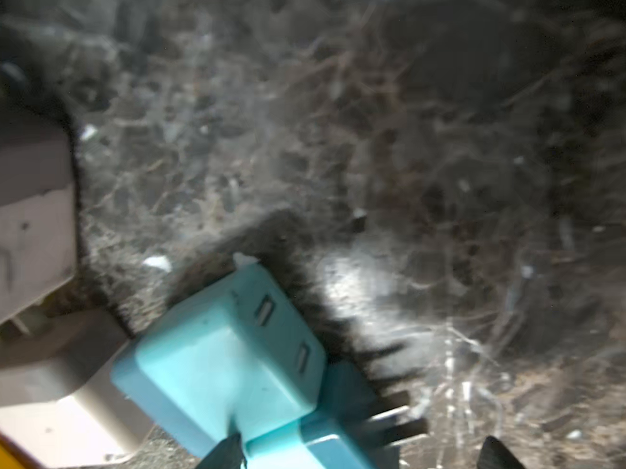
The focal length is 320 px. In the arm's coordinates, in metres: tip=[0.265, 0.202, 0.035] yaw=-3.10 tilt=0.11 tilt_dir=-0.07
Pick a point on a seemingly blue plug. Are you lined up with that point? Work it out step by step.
Seemingly blue plug: pixel (321, 467)
Spot straight below the gripper: (358, 449)
Error right in the image ≈ -0.010 m
Error up in the image ≈ -0.004 m
Image right, in the arm's axes = (cos(yaw), sin(yaw)) = (cos(-3.10), sin(-3.10)) = (-0.999, -0.042)
Image up, in the arm's axes = (-sin(yaw), cos(yaw)) = (0.042, -0.999)
Move = error right × image right + error up × image up = -0.010 × (-0.999, -0.042) + (-0.004) × (0.042, -0.999) = (0.010, 0.004) m
Goal = tip + move = (0.265, 0.202) + (0.010, 0.004) = (0.275, 0.206) m
Distance to move = √(0.010² + 0.004²) = 0.011 m
Lined up (within 0.02 m)? 0.011 < 0.02, so yes
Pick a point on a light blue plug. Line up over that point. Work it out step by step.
Light blue plug: pixel (222, 369)
Spot straight below the gripper: (358, 449)
Error right in the image ≈ -0.034 m
Error up in the image ≈ 0.029 m
Image right, in the arm's axes = (cos(yaw), sin(yaw)) = (cos(-3.10), sin(-3.10)) = (-0.999, -0.042)
Image up, in the arm's axes = (-sin(yaw), cos(yaw)) = (0.042, -0.999)
Move = error right × image right + error up × image up = -0.034 × (-0.999, -0.042) + 0.029 × (0.042, -0.999) = (0.035, -0.028) m
Goal = tip + move = (0.265, 0.202) + (0.035, -0.028) = (0.300, 0.174) m
Distance to move = √(0.035² + (-0.028)²) = 0.045 m
Lined up to begin with (within 0.02 m)? 0.045 ≥ 0.02, so no
